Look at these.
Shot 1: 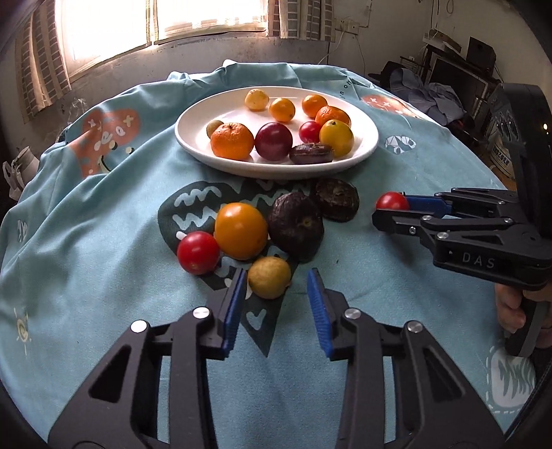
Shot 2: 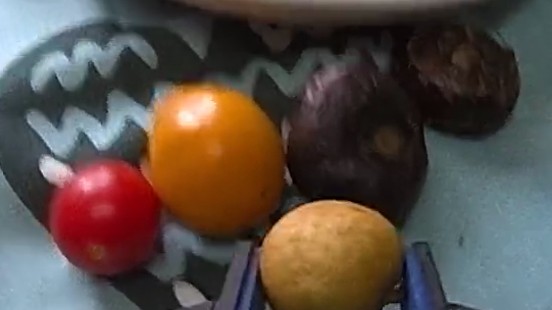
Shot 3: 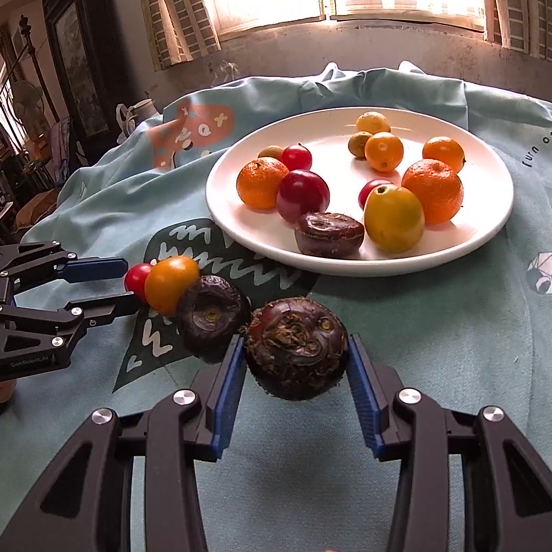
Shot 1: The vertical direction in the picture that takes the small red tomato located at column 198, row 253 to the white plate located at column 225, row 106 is up.
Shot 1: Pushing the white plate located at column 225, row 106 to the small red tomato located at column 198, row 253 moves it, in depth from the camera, closer
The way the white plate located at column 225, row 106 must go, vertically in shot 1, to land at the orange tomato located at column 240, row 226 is down.
